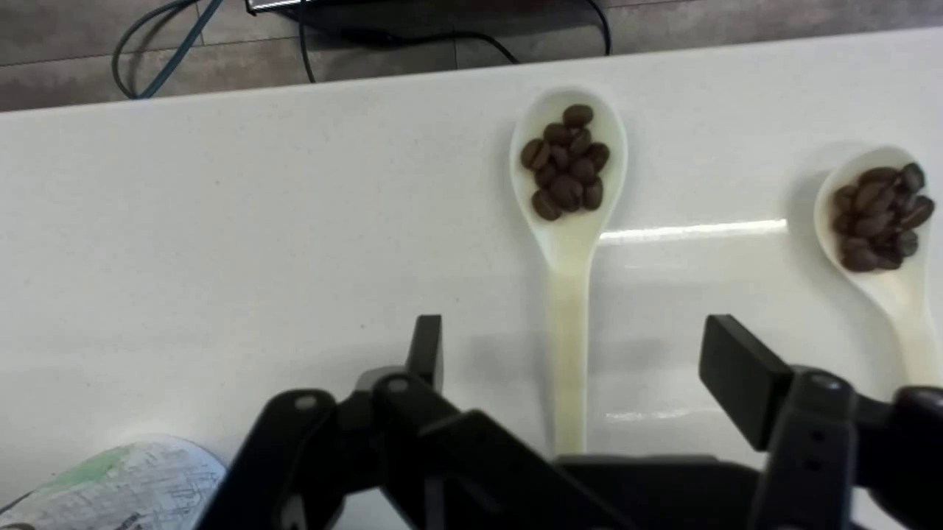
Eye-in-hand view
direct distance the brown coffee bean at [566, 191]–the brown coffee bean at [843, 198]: 84 millimetres
